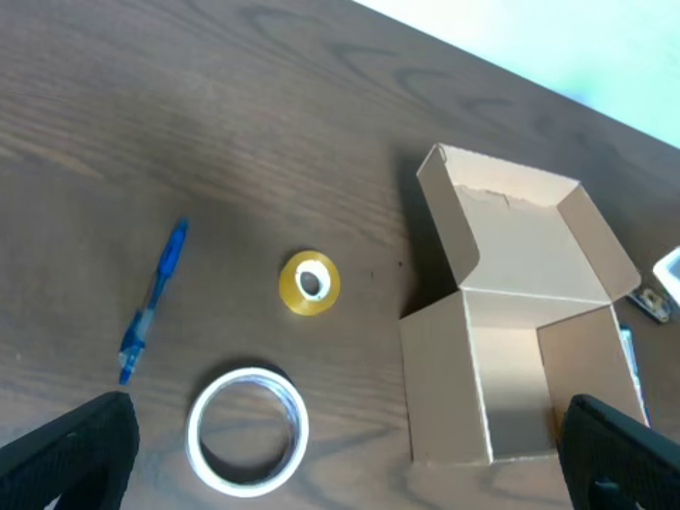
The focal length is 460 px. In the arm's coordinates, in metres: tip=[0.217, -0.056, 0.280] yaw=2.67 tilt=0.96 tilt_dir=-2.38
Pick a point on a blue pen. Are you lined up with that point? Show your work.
Blue pen: at (132, 344)
Going straight down, the gripper lands at: (167, 448)
Error right in the image ≈ -0.038 m
Error up in the image ≈ 0.070 m
Image right, in the arm's axes = (cos(yaw), sin(yaw)) = (cos(2.67), sin(2.67)) = (-0.891, 0.454)
Image up, in the arm's axes = (-sin(yaw), cos(yaw)) = (-0.454, -0.891)
Move = error right × image right + error up × image up = -0.038 × (-0.891, 0.454) + 0.070 × (-0.454, -0.891) = (0.002, -0.080) m
New position = tip + move = (0.217, -0.056) + (0.002, -0.080) = (0.219, -0.136) m
Length of the move = √(0.002² + (-0.080)²) = 0.080 m
Lined up (within 0.02 m)? 0.080 ≥ 0.02, so no
